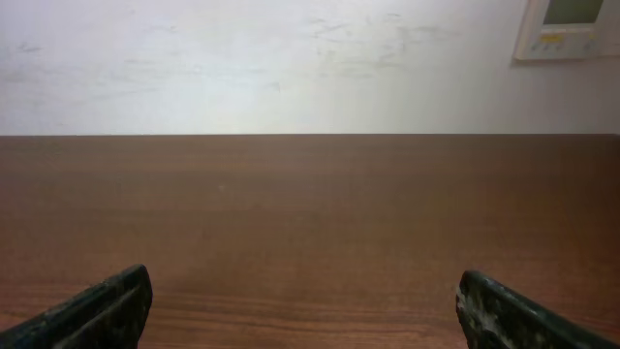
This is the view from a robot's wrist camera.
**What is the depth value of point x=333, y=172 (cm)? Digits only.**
49.7

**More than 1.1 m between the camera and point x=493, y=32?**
Nope.

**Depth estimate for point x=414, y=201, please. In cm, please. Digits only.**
42.6

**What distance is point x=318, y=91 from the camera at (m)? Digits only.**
0.586

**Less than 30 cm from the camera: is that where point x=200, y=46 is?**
Nope.

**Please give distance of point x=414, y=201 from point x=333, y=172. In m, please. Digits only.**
0.131

